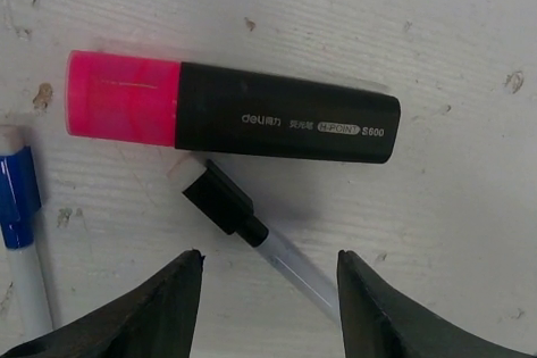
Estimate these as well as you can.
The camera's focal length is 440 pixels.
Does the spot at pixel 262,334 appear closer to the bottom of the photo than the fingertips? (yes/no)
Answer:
Yes
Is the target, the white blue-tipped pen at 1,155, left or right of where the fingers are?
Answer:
Left
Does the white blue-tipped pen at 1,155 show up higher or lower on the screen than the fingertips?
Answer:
Higher
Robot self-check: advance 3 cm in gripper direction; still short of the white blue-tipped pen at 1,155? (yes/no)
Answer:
No
